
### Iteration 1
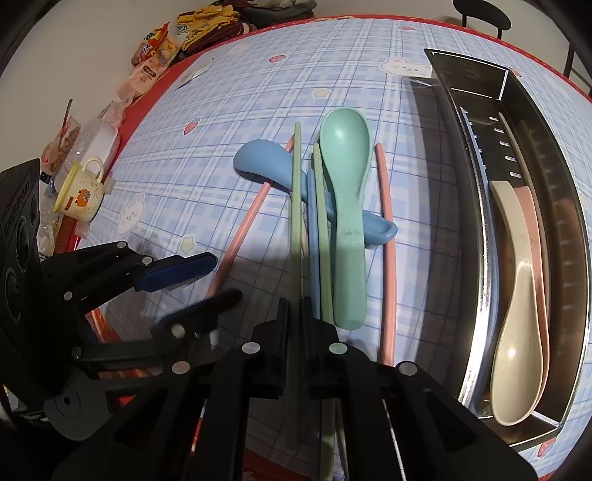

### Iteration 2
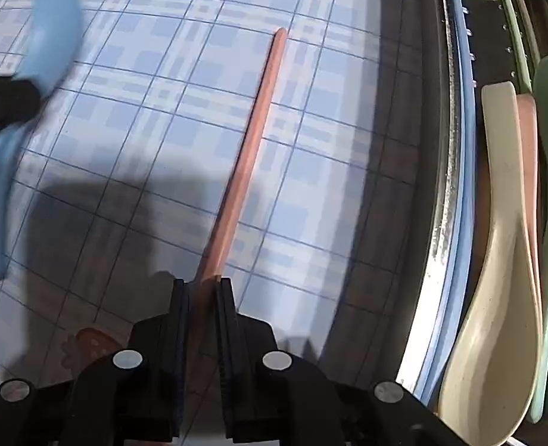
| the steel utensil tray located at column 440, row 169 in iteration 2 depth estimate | 0.101 meters |
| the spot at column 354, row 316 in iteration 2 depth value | 0.132 meters |
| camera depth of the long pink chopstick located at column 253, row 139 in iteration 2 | 0.142 meters |
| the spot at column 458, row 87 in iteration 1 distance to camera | 0.136 meters |
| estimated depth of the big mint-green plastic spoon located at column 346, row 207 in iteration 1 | 0.122 meters |
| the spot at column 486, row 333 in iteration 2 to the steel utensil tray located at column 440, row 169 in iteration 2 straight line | 0.065 meters |
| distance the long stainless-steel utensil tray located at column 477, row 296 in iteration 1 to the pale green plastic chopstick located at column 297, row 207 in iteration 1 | 0.111 meters |
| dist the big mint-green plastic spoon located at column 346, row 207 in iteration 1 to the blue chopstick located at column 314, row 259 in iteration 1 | 0.034 meters |
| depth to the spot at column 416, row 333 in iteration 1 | 0.105 meters |
